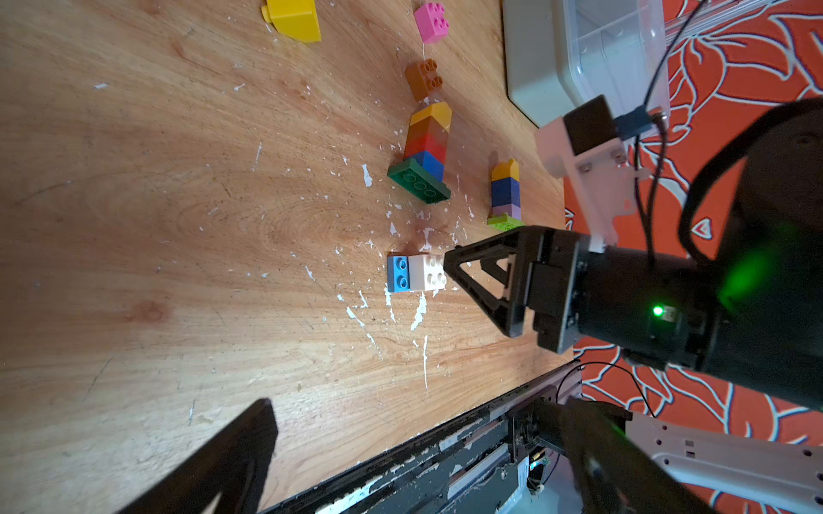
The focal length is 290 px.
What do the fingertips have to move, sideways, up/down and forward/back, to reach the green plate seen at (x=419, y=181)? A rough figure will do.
To touch the green plate seen at (x=419, y=181), the robot must shift its gripper 0.00 m right, 0.02 m up and 0.22 m forward.
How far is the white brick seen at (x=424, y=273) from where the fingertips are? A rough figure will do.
The white brick seen at (x=424, y=273) sits 0.21 m from the gripper's fingertips.
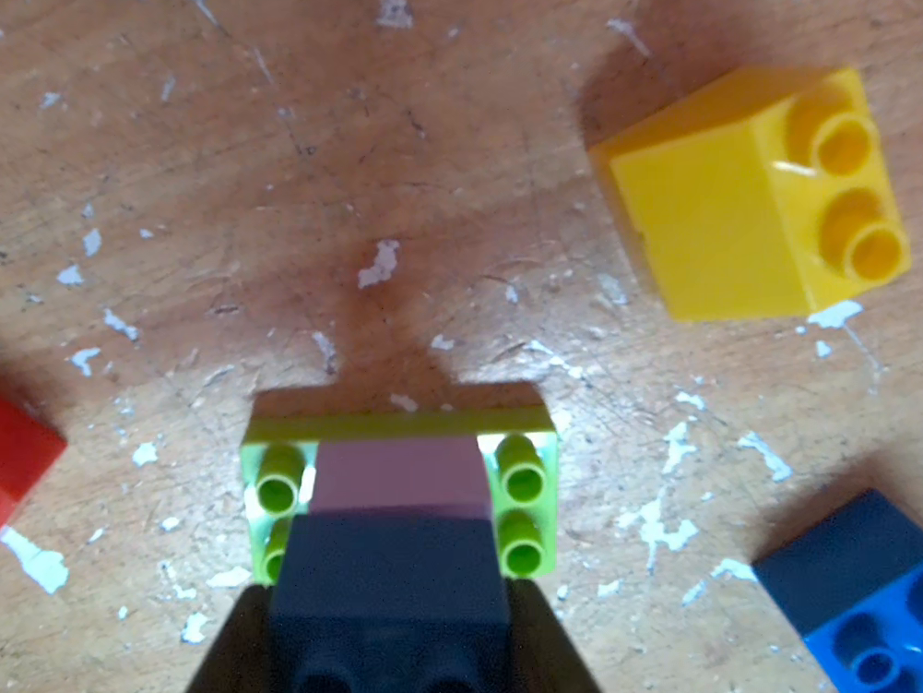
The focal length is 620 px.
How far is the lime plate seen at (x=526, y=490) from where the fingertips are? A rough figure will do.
The lime plate seen at (x=526, y=490) sits 0.04 m from the gripper's fingertips.
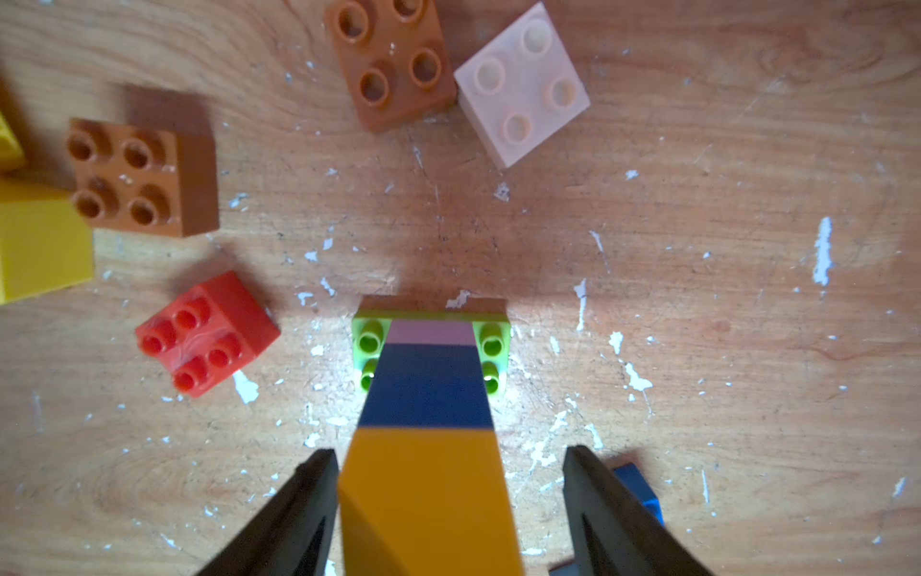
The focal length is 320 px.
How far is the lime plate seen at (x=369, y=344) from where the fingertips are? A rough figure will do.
The lime plate seen at (x=369, y=344) sits 0.05 m from the gripper's fingertips.
